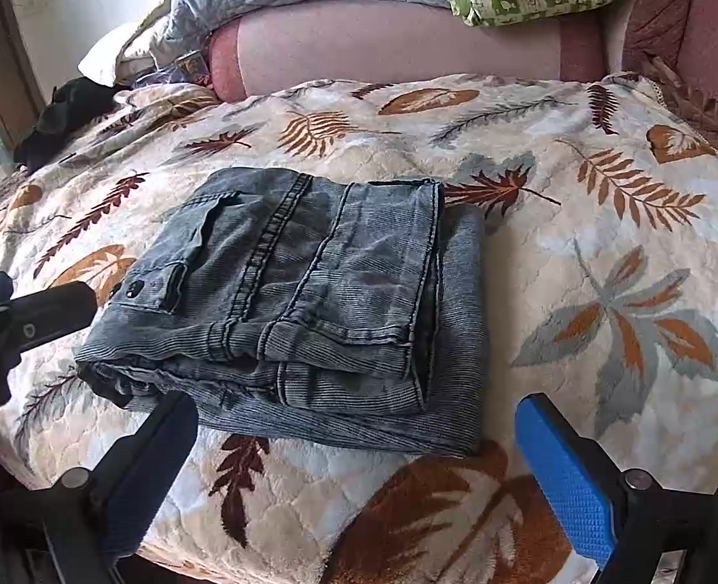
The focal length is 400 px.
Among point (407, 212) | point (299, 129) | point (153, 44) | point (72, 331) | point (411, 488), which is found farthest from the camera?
point (153, 44)

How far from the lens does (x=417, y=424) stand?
179 mm

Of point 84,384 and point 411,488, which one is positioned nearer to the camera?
point 411,488

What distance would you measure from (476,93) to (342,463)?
1.815 ft

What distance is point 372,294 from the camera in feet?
0.71

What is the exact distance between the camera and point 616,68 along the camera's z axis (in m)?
0.56

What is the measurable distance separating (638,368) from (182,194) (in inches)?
18.49

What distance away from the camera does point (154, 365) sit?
0.19 m

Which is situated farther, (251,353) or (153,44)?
(153,44)

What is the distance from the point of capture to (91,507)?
0.06 metres

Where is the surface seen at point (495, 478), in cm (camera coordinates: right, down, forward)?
(6.6, 9.0, 17.0)

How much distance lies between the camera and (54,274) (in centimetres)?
34.9

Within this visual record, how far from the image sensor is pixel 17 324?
0.305 feet

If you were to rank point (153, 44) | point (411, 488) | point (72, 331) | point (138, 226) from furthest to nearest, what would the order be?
point (153, 44)
point (138, 226)
point (411, 488)
point (72, 331)

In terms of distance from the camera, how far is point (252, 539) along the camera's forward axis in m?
0.17

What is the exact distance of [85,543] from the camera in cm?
4.7

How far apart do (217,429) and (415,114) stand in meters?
0.45

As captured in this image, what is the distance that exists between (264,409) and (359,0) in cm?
72.1

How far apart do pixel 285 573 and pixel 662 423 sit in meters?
0.22

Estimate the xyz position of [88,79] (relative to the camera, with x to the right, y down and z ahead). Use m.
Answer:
(-0.671, -0.521, 0.714)

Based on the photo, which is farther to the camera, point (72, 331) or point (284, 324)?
point (284, 324)

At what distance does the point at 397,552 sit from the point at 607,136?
0.49m

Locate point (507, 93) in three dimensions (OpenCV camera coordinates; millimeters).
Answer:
(232, -306, 532)
